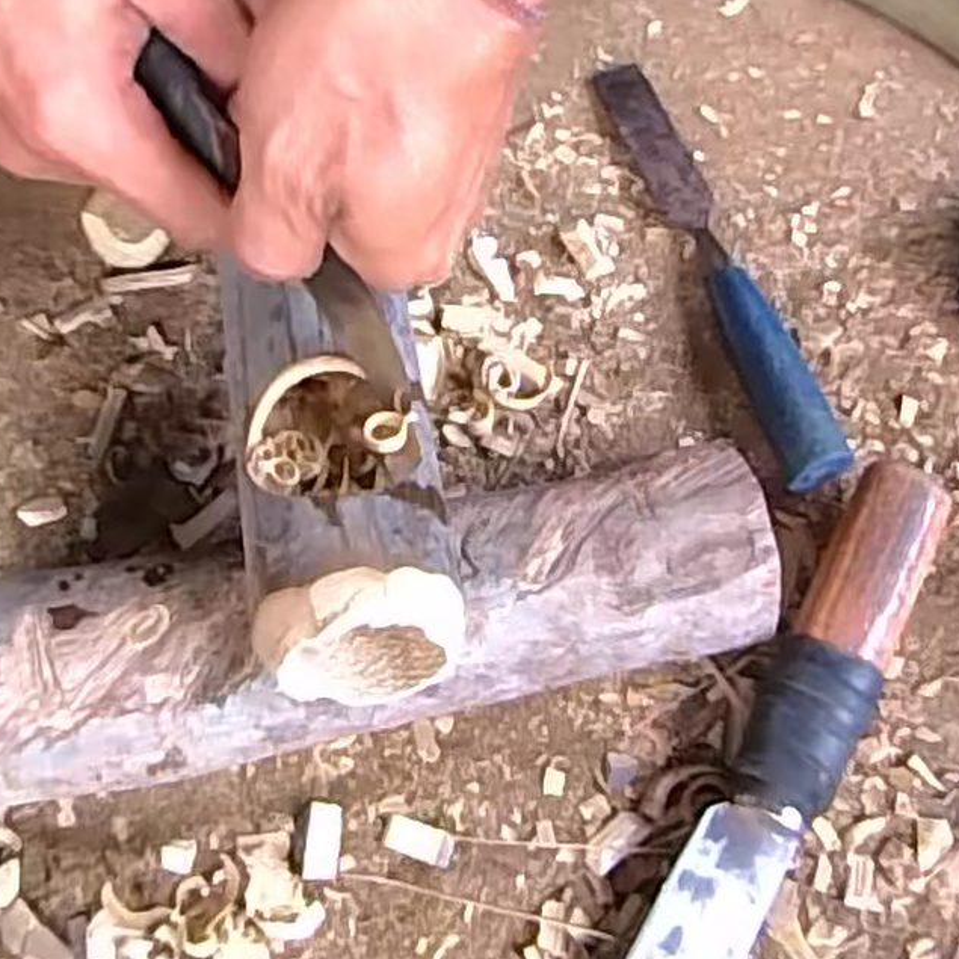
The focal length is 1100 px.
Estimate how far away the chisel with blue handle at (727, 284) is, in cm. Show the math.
Edge pixels: (615, 64), (827, 488)
True size ≈ 20.0 cm
Size in the image = √((827 - 615)² + (488 - 64)²) = 474 px
Distance from the camera = focal length × true size / size in the image = 1100 × 20.0 / 474 = 46.4 cm
